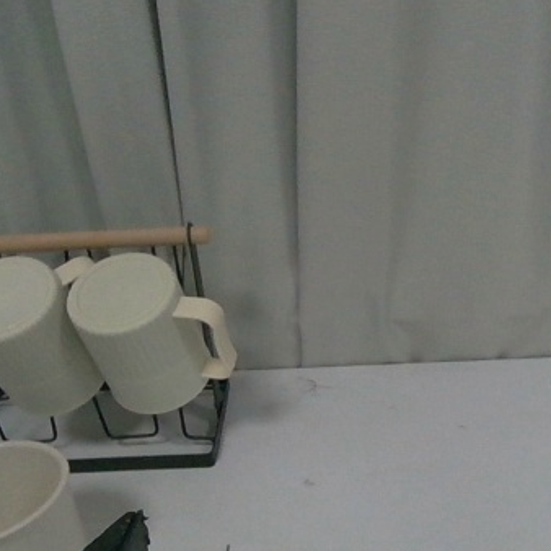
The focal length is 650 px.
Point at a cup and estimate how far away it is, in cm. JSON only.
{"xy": [134, 320], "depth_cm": 42.7}
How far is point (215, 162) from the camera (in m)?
0.52
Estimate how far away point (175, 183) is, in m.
0.53
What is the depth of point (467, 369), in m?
0.65
